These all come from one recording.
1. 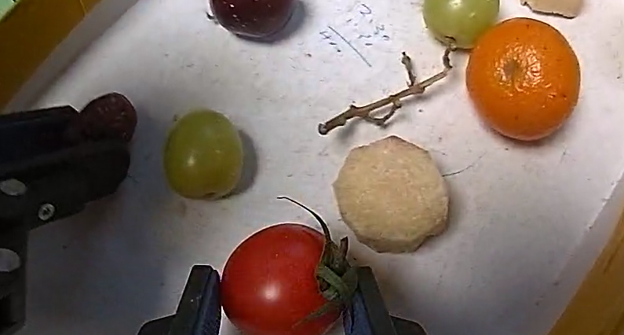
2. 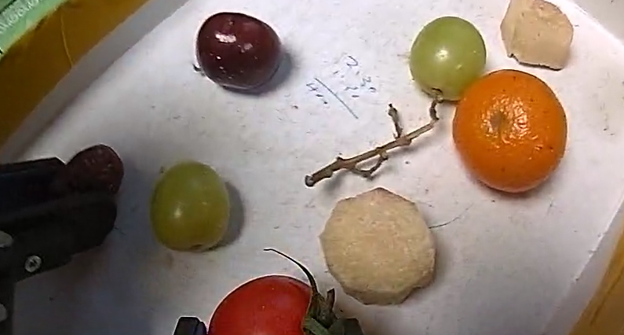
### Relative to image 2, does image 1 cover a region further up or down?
Down

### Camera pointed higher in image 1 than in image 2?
No

